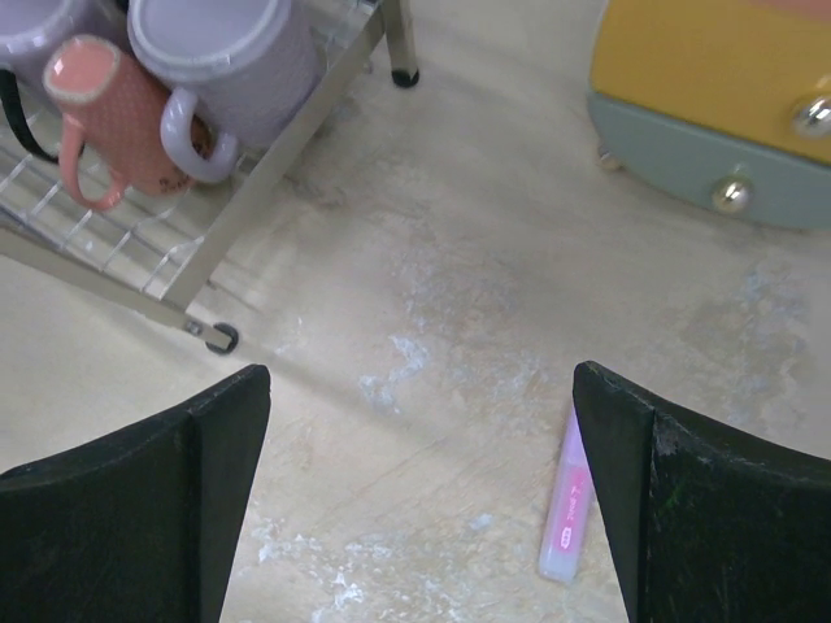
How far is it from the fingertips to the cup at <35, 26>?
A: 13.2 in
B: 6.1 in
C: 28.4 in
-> A: 13.2 in
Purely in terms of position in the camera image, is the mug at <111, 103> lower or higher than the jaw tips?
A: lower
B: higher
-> B: higher
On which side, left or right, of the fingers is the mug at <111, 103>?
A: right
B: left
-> B: left
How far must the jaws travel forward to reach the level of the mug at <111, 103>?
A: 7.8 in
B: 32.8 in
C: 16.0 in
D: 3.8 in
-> A: 7.8 in
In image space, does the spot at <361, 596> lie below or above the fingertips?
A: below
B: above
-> A: below
